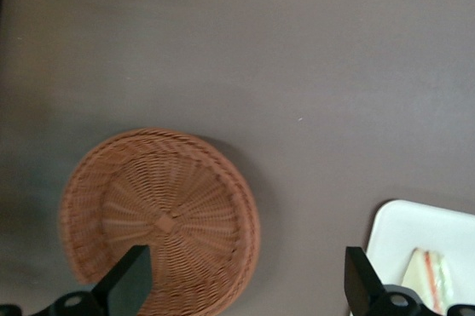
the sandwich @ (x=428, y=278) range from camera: 0.494 m
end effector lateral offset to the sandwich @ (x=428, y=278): Right: 0.244 m
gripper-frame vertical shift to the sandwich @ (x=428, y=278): Down: 0.203 m
